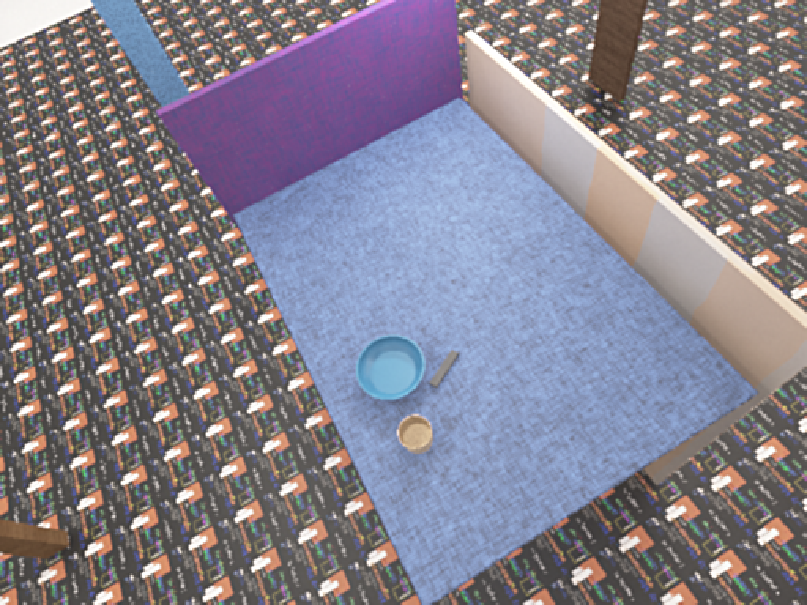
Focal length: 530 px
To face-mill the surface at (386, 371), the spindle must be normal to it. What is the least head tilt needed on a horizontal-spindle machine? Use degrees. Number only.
90
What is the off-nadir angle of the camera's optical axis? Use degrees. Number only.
31
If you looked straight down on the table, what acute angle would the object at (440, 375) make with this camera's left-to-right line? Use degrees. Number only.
55
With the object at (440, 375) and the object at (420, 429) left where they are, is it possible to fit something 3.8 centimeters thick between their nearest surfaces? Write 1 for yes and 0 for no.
1
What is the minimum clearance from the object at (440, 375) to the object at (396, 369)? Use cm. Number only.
2.0
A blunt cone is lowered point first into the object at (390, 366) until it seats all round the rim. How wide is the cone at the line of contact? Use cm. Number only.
13.7
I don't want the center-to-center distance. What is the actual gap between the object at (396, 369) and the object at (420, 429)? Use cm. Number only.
4.6
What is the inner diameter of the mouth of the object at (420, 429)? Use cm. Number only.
6.2
